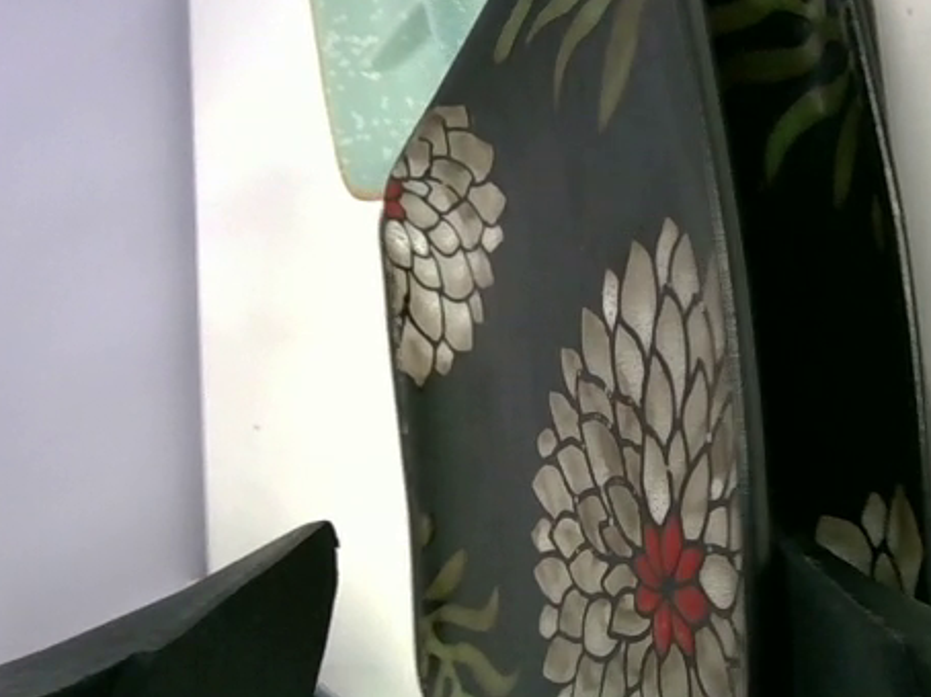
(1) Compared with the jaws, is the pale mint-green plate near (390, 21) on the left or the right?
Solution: left
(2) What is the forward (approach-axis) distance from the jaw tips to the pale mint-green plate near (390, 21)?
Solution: approximately 10.1 in
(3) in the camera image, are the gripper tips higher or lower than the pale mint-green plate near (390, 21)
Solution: lower
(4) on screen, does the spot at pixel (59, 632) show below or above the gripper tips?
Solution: below
